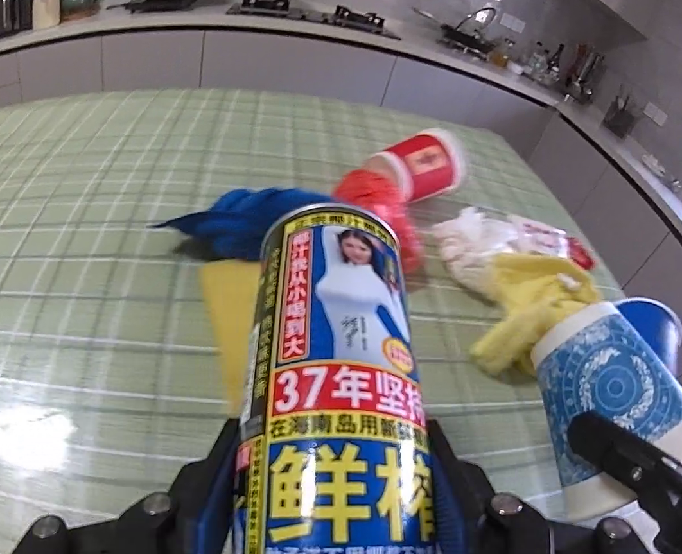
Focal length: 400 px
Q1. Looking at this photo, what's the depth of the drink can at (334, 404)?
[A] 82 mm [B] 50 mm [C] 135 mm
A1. [A]

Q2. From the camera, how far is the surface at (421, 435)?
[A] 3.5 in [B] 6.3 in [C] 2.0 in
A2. [A]

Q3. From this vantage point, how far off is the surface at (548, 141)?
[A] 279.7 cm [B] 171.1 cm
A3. [B]

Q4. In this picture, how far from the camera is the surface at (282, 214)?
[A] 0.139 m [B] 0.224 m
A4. [B]

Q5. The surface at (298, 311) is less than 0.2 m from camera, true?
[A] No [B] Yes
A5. [B]

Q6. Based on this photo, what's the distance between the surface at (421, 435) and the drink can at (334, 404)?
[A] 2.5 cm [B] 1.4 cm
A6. [A]

